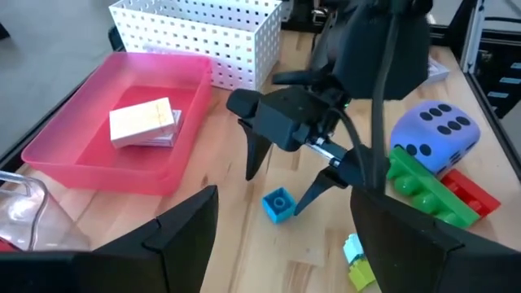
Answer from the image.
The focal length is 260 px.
The along-axis distance from the fingertips to the purple die at (434, 136) works out to 22.0 cm.
For the fingers to line up with the purple die at (434, 136), the hand should shift 20.5 cm to the right.
